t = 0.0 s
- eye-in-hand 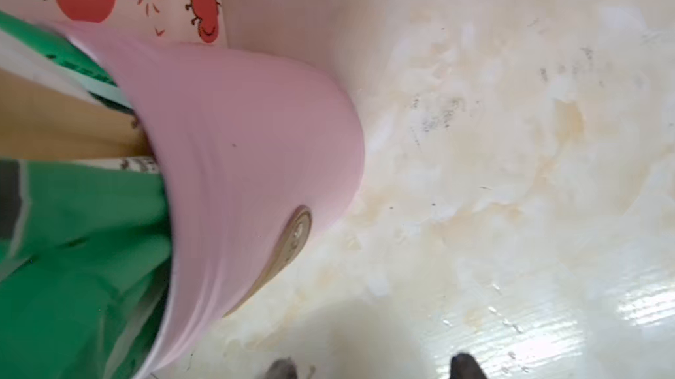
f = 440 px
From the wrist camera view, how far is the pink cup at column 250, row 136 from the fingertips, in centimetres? Roughly 7.9 cm
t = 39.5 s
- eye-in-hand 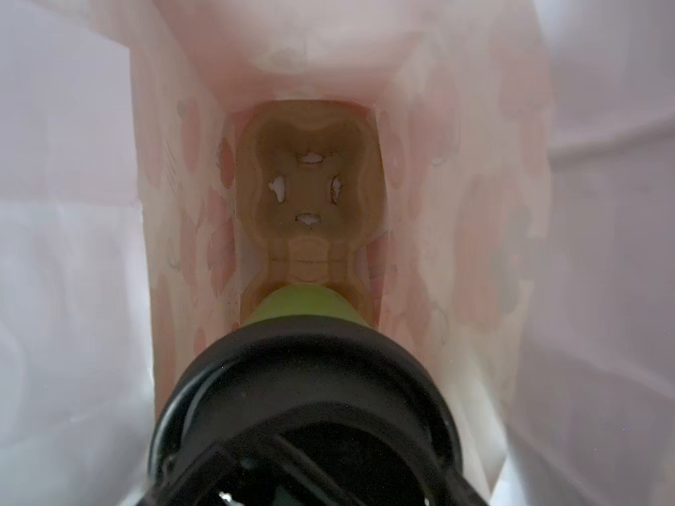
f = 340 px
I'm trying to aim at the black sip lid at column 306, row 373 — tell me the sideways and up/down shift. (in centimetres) 0.0 cm to the right; 3.4 cm up
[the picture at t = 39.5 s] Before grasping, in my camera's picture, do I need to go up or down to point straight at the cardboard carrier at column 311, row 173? Up
